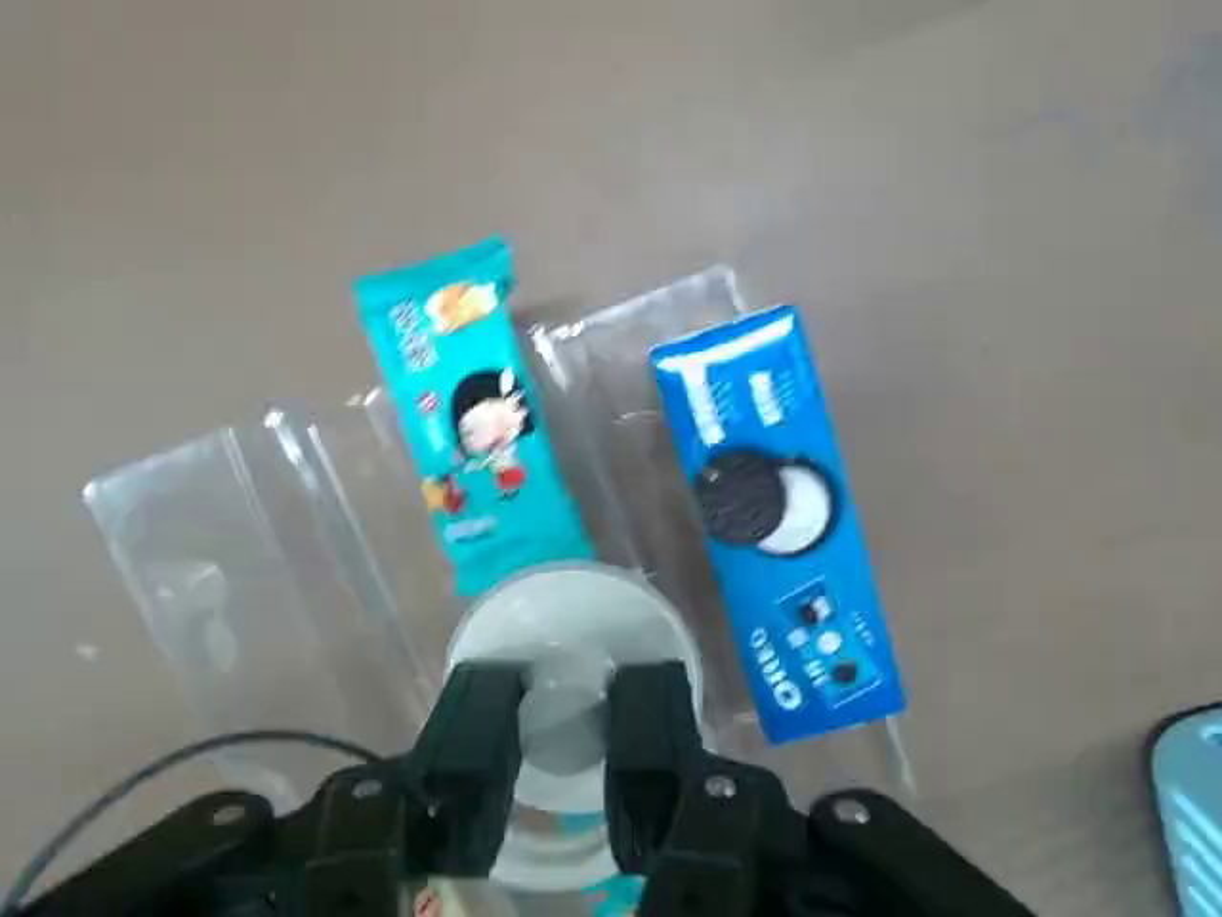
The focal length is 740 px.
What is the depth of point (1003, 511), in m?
0.38
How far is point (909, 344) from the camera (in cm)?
36.8
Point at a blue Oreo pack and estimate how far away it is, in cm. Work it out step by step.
Location: (745, 405)
Edges: (721, 327), (839, 727)
Size in pixels = √((839 - 721)² + (727 - 327)²) = 417 px
Real size ≈ 17.3 cm
Depth = focal length × real size / size in pixels = 740 × 17.3 / 417 = 30.7 cm
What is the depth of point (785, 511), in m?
0.30
